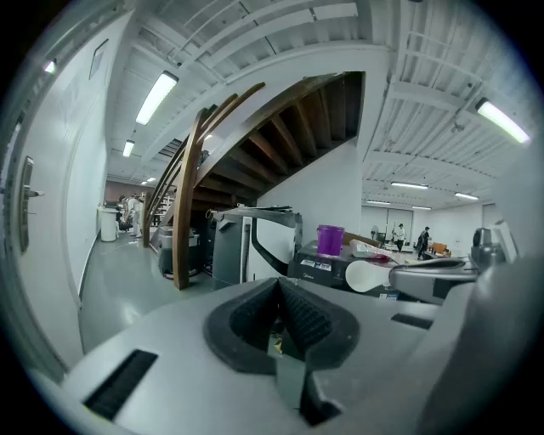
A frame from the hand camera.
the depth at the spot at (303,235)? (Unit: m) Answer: It's about 2.091 m away.
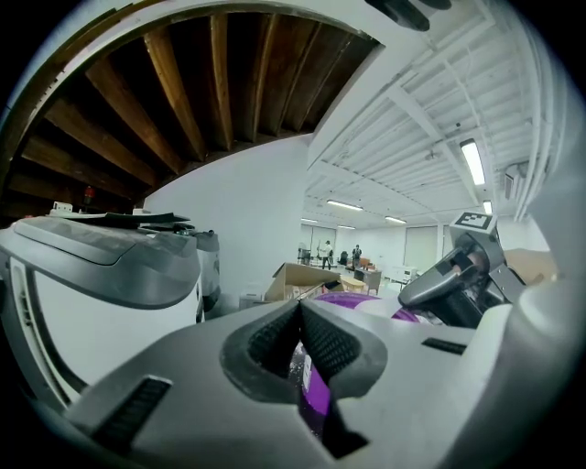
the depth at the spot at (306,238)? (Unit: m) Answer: It's about 5.171 m away.
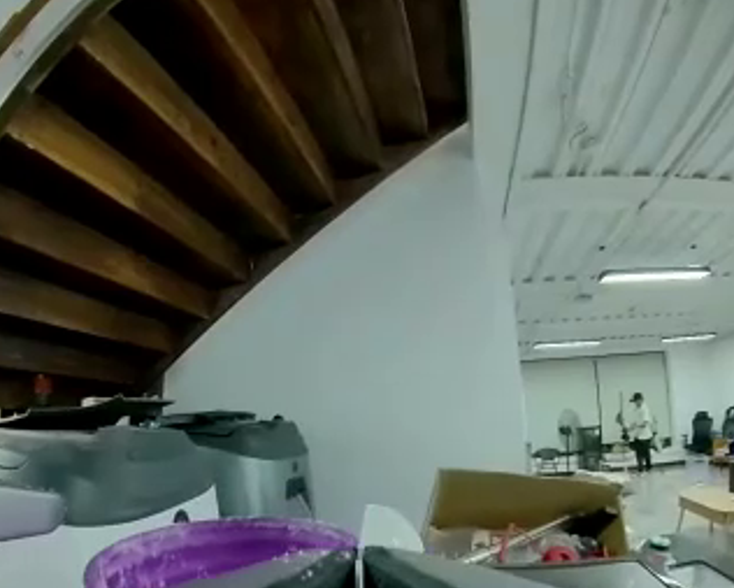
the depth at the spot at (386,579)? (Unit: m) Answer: It's about 0.076 m away.
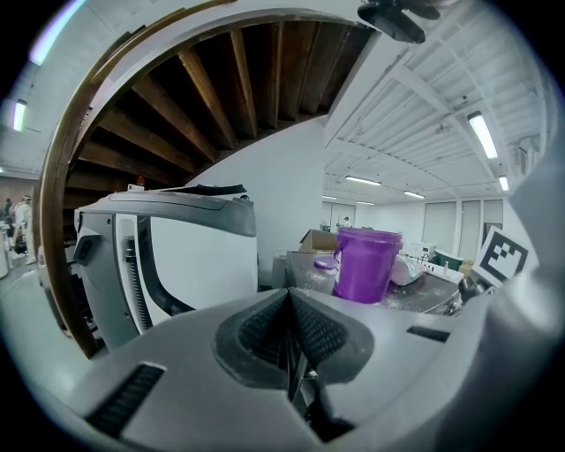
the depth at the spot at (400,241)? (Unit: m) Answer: It's about 0.234 m away.
